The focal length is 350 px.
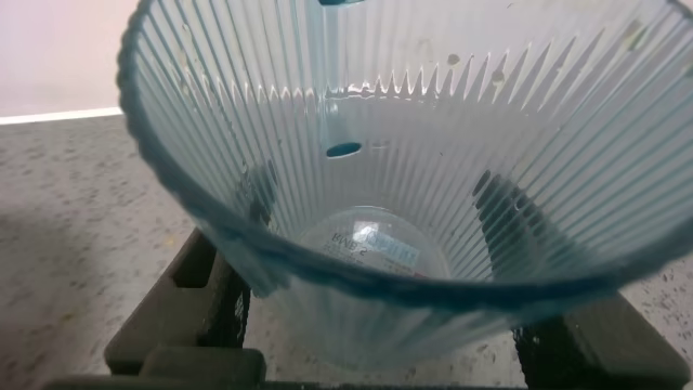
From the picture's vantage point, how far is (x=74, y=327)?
0.518 ft

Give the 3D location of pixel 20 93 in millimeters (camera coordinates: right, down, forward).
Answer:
(-214, -69, 230)

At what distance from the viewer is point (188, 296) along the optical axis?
75 mm

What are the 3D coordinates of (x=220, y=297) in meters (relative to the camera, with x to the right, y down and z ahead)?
(-0.027, 0.021, 0.076)

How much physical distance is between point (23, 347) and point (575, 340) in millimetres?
206

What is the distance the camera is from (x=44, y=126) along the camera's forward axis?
0.236 m

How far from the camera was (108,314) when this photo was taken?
0.534 feet

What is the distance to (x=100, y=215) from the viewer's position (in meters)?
0.196

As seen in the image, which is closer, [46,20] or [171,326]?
[171,326]

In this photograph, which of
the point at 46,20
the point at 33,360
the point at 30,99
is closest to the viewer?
the point at 33,360

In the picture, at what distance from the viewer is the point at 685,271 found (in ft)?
0.666

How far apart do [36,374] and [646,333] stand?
0.685 feet

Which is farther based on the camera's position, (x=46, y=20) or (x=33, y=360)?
(x=46, y=20)

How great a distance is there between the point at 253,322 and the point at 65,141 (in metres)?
0.181

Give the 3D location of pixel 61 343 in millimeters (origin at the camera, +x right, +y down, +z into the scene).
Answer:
(-125, 64, 153)

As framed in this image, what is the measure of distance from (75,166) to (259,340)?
164mm

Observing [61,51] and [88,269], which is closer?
[88,269]

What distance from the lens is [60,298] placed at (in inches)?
6.51

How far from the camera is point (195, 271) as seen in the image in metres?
0.081

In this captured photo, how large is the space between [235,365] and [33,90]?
271 mm

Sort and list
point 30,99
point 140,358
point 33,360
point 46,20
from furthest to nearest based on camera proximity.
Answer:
point 30,99 → point 46,20 → point 33,360 → point 140,358

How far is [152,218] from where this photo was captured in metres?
0.197

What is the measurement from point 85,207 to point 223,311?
6.80 inches
